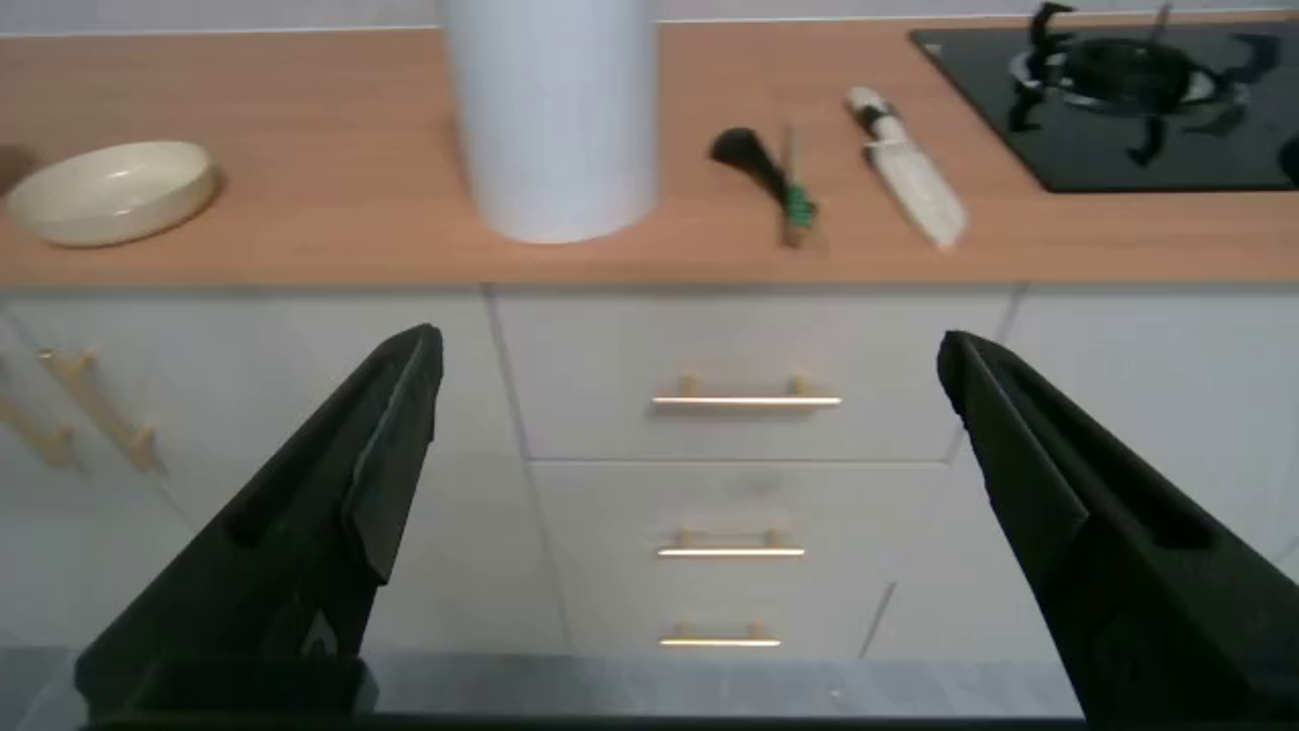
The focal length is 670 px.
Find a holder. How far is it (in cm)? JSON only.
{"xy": [549, 112], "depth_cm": 40.6}
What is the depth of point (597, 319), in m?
0.507
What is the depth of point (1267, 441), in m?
0.593
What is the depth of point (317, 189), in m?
0.534
